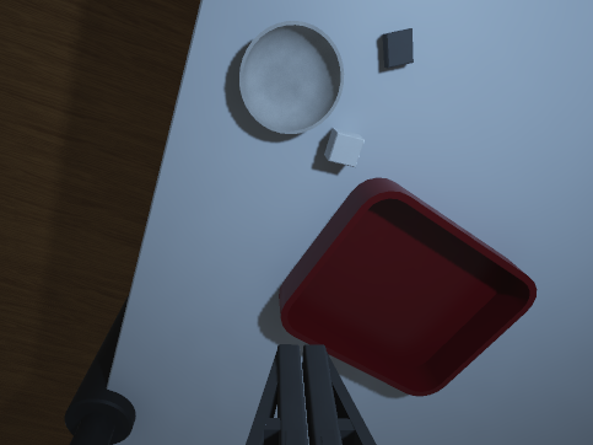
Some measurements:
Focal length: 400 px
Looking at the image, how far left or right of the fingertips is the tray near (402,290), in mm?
Right by 147 millimeters.
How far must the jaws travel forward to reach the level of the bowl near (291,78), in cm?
30.1 centimeters.
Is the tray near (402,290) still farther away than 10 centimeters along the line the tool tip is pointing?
Yes.
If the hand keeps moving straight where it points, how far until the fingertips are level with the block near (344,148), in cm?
27.7 centimeters.
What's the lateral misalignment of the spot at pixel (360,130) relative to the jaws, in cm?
Right by 7.9 centimeters.
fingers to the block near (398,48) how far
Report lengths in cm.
32.3 centimeters.
